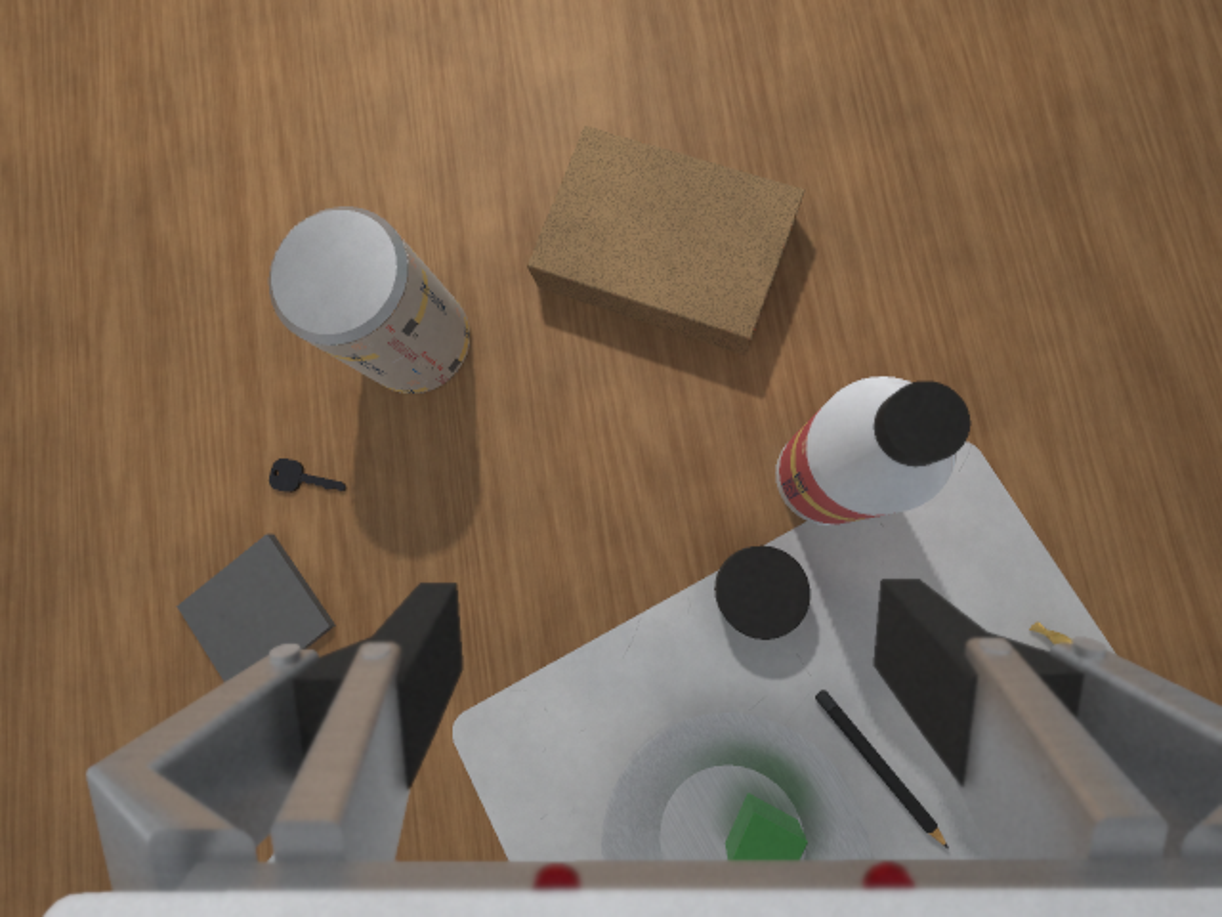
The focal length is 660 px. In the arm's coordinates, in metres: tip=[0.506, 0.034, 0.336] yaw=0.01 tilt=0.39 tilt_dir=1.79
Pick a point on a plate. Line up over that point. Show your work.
Plate: pixel (713, 784)
Going straight down, the gripper lands at: (673, 580)
Gap right in the picture ≈ 0.020 m
Gap up in the picture ≈ -0.114 m
Picture right, in the arm's axes = (cos(yaw), sin(yaw)) = (cos(0.01), sin(0.01)) = (1.000, 0.010)
Picture up, in the arm's axes = (-sin(yaw), cos(yaw)) = (-0.010, 1.000)
Move = gap right × picture right + gap up × picture up = 0.020 × (1.000, 0.010) + (-0.114) × (-0.010, 1.000) = (0.021, -0.114) m
New position = tip + move = (0.506, 0.034) + (0.021, -0.114) = (0.527, -0.080) m
Distance to move = √(0.021² + (-0.114)²) = 0.116 m
Lined up to begin with (within 0.02 m)? 0.116 ≥ 0.02, so no
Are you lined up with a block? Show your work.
Block: pixel (764, 833)
Going straight down, the gripper lands at: (673, 580)
Gap right in the picture ≈ 0.045 m
Gap up in the picture ≈ -0.128 m
Picture right, in the arm's axes = (cos(yaw), sin(yaw)) = (cos(0.01), sin(0.01)) = (1.000, 0.010)
Picture up, in the arm's axes = (-sin(yaw), cos(yaw)) = (-0.010, 1.000)
Move = gap right × picture right + gap up × picture up = 0.045 × (1.000, 0.010) + (-0.128) × (-0.010, 1.000) = (0.046, -0.128) m
New position = tip + move = (0.506, 0.034) + (0.046, -0.128) = (0.552, -0.094) m
Distance to move = √(0.046² + (-0.128)²) = 0.136 m
Lined up (within 0.02 m)? 0.136 ≥ 0.02, so no
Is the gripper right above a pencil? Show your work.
Pencil: pixel (879, 767)
Going straight down, the gripper lands at: (673, 580)
Gap right in the picture ≈ 0.112 m
Gap up in the picture ≈ -0.102 m
Picture right, in the arm's axes = (cos(yaw), sin(yaw)) = (cos(0.01), sin(0.01)) = (1.000, 0.010)
Picture up, in the arm's axes = (-sin(yaw), cos(yaw)) = (-0.010, 1.000)
Move = gap right × picture right + gap up × picture up = 0.112 × (1.000, 0.010) + (-0.102) × (-0.010, 1.000) = (0.113, -0.101) m
New position = tip + move = (0.506, 0.034) + (0.113, -0.101) = (0.619, -0.067) m
Distance to move = √(0.113² + (-0.101)²) = 0.152 m
Lined up (within 0.02 m)? 0.152 ≥ 0.02, so no
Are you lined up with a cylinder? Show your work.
Cylinder: pixel (762, 593)
Going straight down, the gripper lands at: (673, 580)
Gap right in the picture ≈ 0.050 m
Gap up in the picture ≈ -0.006 m
Picture right, in the arm's axes = (cos(yaw), sin(yaw)) = (cos(0.01), sin(0.01)) = (1.000, 0.010)
Picture up, in the arm's axes = (-sin(yaw), cos(yaw)) = (-0.010, 1.000)
Move = gap right × picture right + gap up × picture up = 0.050 × (1.000, 0.010) + (-0.006) × (-0.010, 1.000) = (0.050, -0.005) m
New position = tip + move = (0.506, 0.034) + (0.050, -0.005) = (0.556, 0.029) m
Distance to move = √(0.050² + (-0.005)²) = 0.050 m
Lined up (within 0.02 m)? 0.050 ≥ 0.02, so no
